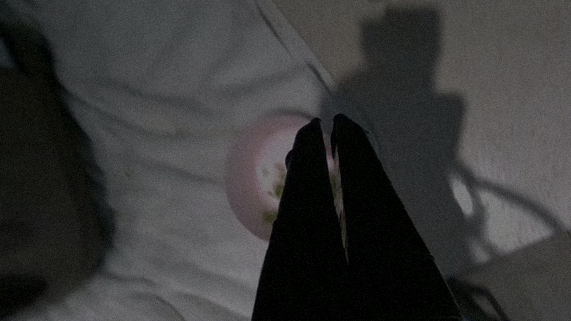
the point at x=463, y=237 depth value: 34.8 centimetres
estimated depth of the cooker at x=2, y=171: 35.9 centimetres
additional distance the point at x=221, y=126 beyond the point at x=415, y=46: 6.2 centimetres
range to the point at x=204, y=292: 43.8 centimetres
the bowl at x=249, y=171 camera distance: 40.6 centimetres
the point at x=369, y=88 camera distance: 37.0 centimetres
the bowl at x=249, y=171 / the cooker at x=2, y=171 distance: 22.2 centimetres
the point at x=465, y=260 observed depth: 34.8 centimetres
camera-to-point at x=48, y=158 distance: 40.2 centimetres
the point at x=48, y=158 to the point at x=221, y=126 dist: 17.6 centimetres
